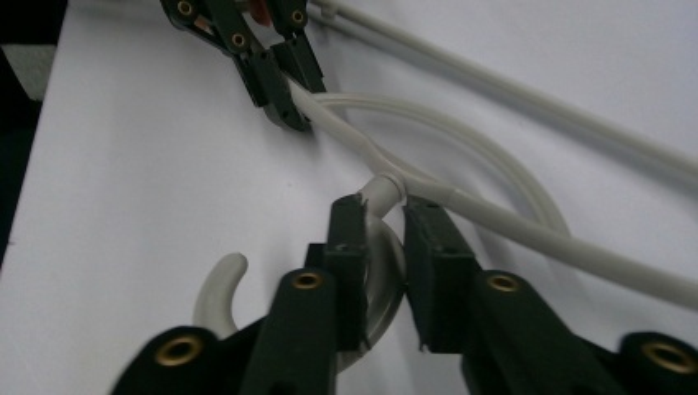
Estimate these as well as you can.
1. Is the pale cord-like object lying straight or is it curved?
It is curved, looping and crossing over itself.
2. Looking at this photo, what's the depth of the spot at 379,272?
99mm
3. Let me know the depth of the surface at 132,303.
149mm
4. Which one is less deep in the scene, the surface at 382,293 or the surface at 596,285?
the surface at 382,293
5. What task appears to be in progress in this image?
Two robotic grippers appear to be manipulating a pale, flexible cable or tube, possibly to tie or untangle it.
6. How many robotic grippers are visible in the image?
Two grippers
